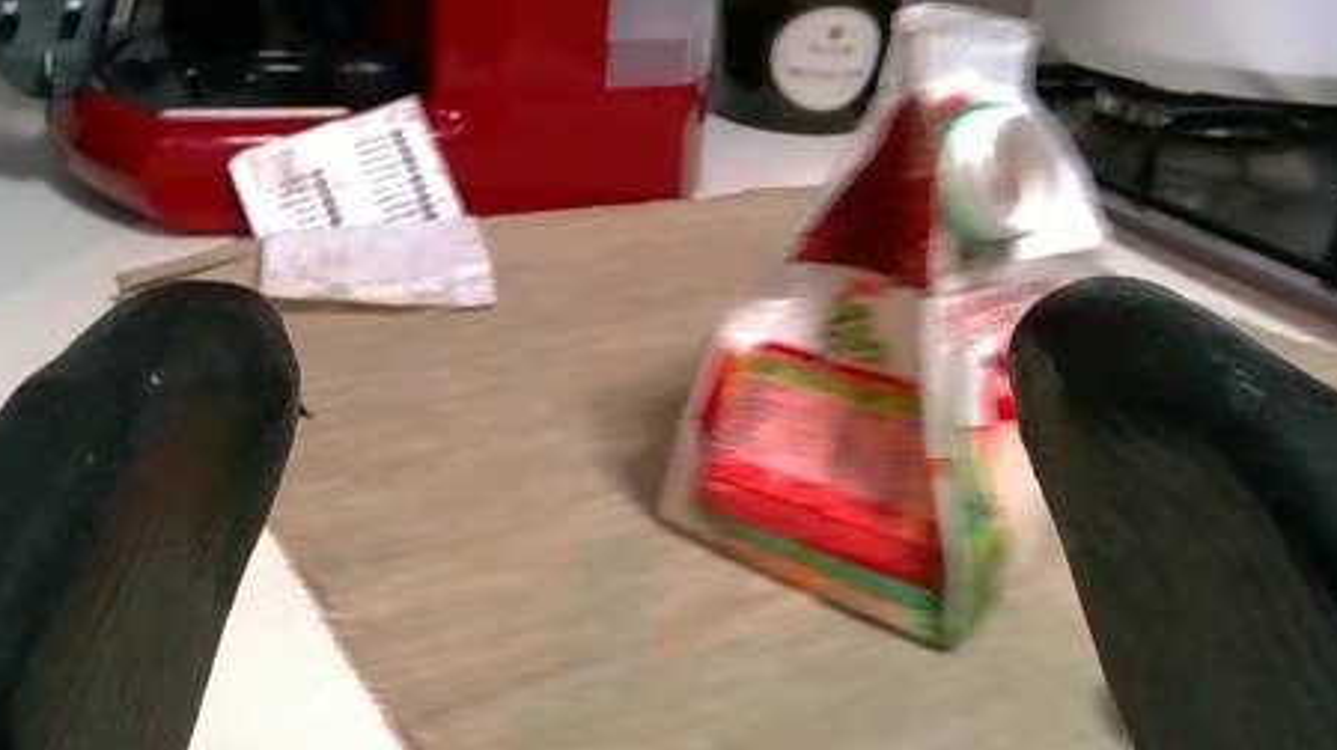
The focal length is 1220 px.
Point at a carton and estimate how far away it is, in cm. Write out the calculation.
Position in the image: (888, 379)
Endpoints: (804, 590), (1029, 39)
Size in pixels = sqrt((1029 - 804)**2 + (590 - 39)**2) = 595 px
Actual size ~ 13.1 cm
Distance = focal length * actual size / size in pixels = 1220 * 13.1 / 595 = 26.9 cm
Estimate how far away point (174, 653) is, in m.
0.078
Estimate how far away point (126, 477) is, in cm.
7.0
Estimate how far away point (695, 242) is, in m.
0.463
